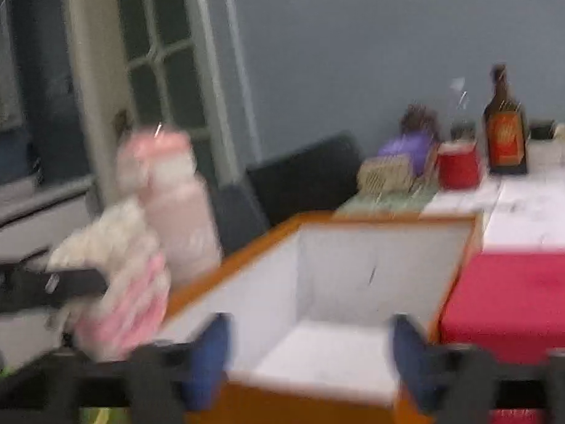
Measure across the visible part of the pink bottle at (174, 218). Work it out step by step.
Actual size ≈ 13.4 cm
Opposite edges: (142, 130), (196, 277)
Size in pixels = sqrt((196 - 142)^2 + (277 - 130)^2) = 157 px
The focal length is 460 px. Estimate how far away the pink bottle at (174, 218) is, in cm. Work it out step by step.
Depth = focal length * actual size / size in pixels = 460 * 13.4 / 157 = 39.3 cm
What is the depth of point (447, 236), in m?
0.45
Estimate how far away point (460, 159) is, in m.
0.89
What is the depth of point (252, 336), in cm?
43.8
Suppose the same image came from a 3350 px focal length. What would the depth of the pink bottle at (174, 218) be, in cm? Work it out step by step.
Depth = focal length * actual size / size in pixels = 3350 * 13.4 / 157 = 285.9 cm
